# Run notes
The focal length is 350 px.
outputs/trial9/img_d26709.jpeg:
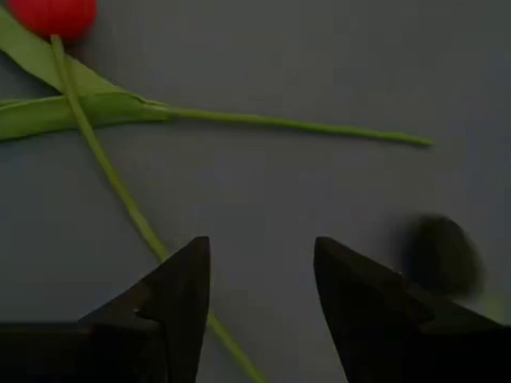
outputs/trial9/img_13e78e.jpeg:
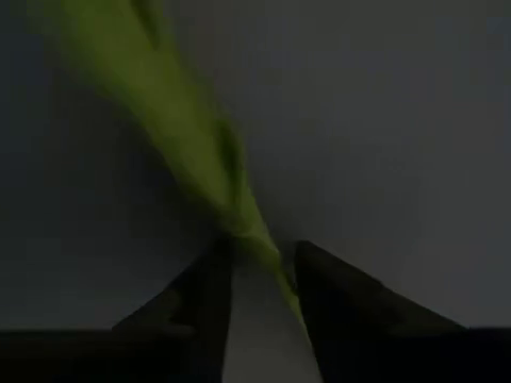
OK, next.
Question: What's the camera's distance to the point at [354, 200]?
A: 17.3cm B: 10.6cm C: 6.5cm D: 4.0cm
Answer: B

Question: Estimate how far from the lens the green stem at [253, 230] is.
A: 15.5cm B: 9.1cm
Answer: B

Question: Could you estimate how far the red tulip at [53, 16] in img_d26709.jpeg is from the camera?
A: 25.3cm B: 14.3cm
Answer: B

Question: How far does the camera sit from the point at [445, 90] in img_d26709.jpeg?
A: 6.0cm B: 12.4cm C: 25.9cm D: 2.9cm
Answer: C

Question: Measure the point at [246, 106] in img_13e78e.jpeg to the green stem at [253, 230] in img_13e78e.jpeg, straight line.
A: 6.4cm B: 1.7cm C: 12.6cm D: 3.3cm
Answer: D

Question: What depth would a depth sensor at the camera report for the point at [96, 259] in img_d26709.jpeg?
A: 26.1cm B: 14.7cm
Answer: B

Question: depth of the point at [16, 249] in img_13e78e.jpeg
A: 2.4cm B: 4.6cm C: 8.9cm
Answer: C

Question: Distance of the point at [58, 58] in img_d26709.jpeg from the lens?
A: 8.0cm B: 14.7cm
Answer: B

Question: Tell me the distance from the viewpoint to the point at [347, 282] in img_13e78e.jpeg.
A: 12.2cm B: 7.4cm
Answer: B

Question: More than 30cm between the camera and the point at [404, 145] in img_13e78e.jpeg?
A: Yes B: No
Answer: B

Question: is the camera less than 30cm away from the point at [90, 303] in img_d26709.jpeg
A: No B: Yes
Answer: B

